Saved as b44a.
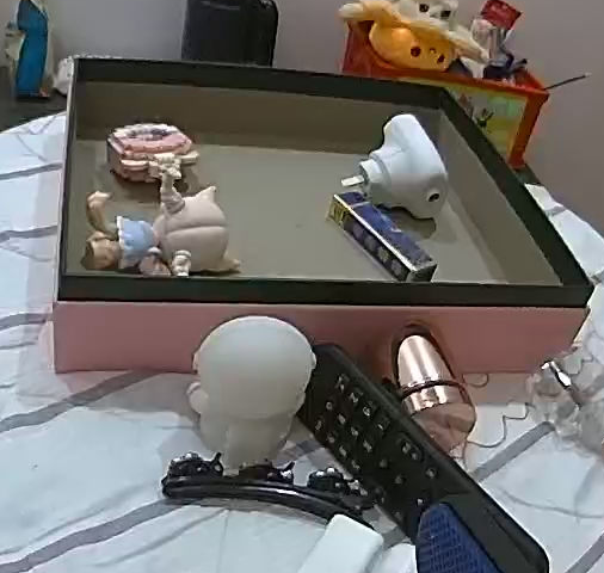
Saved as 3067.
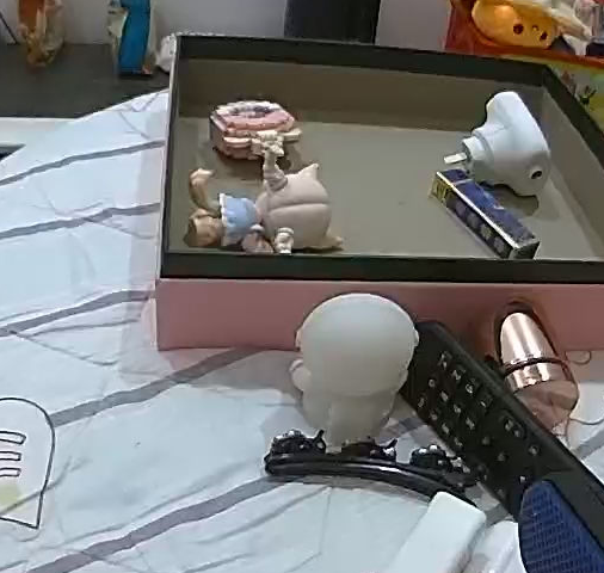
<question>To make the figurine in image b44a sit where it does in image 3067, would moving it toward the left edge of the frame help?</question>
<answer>no</answer>
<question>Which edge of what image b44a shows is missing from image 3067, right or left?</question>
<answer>right</answer>
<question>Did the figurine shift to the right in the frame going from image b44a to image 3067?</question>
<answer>yes</answer>
